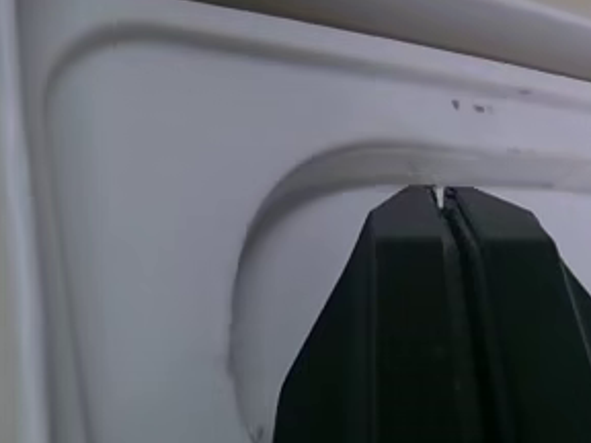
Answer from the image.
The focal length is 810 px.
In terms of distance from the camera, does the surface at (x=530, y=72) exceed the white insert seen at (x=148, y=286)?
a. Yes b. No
a
